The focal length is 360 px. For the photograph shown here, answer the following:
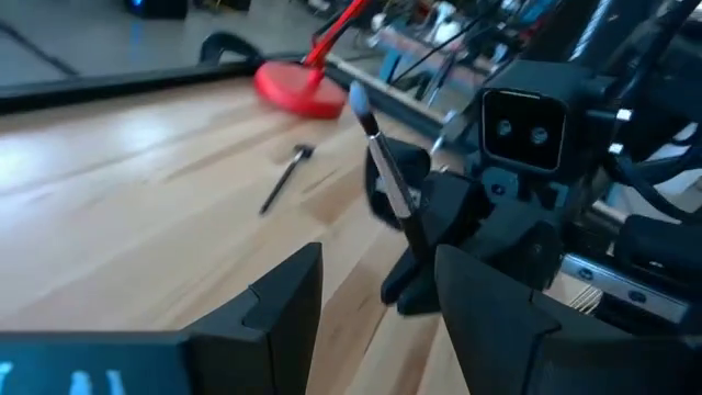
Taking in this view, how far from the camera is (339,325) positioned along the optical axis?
268 millimetres

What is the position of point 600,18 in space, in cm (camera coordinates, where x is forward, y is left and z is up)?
(19.3, -13.5, 10.0)

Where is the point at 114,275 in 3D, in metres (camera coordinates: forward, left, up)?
(0.231, 0.157, -0.049)

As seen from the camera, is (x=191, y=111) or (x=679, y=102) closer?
(x=679, y=102)

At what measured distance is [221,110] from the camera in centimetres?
45.2

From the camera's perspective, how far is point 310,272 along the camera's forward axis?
8.4 cm

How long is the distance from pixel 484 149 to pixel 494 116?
0.02 meters

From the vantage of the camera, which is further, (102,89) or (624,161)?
(102,89)

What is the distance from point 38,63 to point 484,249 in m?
2.43

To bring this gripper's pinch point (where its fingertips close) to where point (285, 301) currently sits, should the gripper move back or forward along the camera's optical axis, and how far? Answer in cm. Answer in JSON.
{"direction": "back", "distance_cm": 4.2}

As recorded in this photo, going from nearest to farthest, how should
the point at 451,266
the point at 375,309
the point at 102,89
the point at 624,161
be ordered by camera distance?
the point at 451,266, the point at 624,161, the point at 375,309, the point at 102,89

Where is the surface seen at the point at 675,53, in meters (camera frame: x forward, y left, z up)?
(0.185, -0.169, 0.078)

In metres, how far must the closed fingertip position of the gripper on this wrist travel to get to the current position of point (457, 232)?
0.10

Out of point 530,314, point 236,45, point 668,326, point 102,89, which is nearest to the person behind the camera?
point 530,314

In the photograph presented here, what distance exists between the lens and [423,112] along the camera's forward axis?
29.06 inches

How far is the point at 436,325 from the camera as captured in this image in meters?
0.30

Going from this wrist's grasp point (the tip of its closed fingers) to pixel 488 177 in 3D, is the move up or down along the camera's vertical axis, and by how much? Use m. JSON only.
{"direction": "up", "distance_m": 0.033}

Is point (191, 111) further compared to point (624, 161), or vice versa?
point (191, 111)

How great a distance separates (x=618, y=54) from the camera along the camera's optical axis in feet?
0.62

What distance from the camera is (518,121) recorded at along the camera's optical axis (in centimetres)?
18.2

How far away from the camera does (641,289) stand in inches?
5.96

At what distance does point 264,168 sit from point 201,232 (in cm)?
12.2

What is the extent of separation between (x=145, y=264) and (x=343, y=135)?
0.35m

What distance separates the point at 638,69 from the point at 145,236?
33.1 centimetres

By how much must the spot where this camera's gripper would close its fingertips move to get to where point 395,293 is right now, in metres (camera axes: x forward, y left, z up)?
(0.048, -0.008, -0.022)

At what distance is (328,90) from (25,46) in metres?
2.21

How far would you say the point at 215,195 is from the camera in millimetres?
327
